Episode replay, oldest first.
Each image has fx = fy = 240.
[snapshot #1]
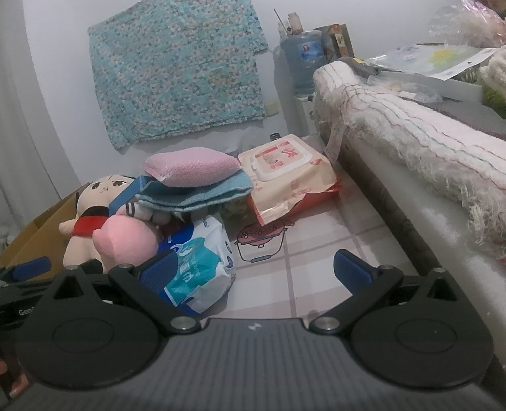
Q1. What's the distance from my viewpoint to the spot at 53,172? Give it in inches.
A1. 43.8 inches

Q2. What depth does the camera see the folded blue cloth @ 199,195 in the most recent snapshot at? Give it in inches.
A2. 10.1 inches

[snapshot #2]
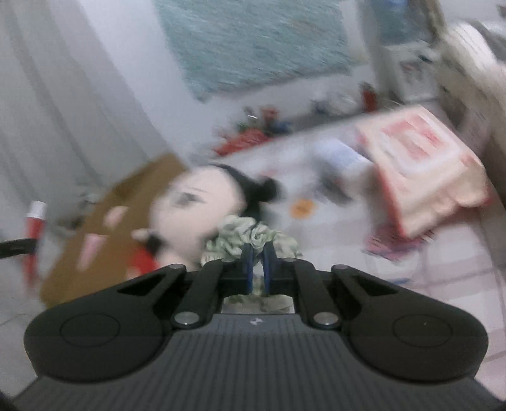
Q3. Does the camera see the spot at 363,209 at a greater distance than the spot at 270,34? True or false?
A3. False

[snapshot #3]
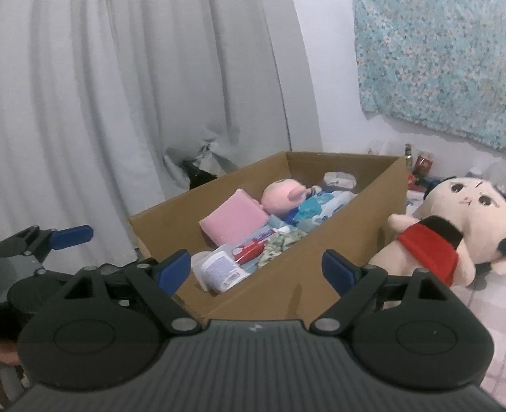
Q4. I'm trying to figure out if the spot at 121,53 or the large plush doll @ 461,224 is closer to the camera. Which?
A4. The large plush doll @ 461,224

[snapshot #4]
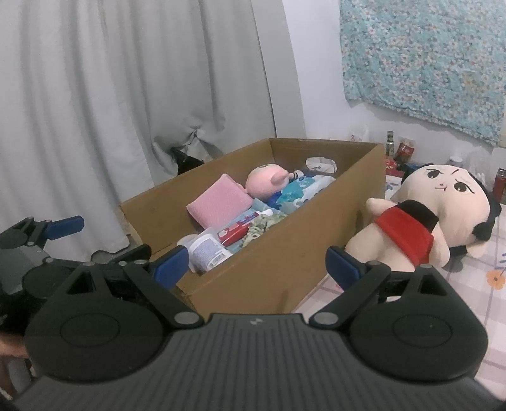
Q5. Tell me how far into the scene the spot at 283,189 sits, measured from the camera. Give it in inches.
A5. 17.5 inches

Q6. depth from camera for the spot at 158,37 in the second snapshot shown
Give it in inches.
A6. 54.1 inches

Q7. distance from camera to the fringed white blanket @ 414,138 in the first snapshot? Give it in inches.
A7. 5.5 inches

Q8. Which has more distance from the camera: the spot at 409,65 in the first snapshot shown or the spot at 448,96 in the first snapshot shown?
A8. The spot at 409,65 in the first snapshot shown

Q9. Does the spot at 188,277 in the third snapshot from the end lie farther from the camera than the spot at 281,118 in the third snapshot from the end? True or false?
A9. False

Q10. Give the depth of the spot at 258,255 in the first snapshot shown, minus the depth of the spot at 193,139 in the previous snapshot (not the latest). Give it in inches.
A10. -39.8 inches

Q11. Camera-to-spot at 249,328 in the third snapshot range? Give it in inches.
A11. 2.2 inches

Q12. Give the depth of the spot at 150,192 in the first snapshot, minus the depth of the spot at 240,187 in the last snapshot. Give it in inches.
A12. -9.0 inches

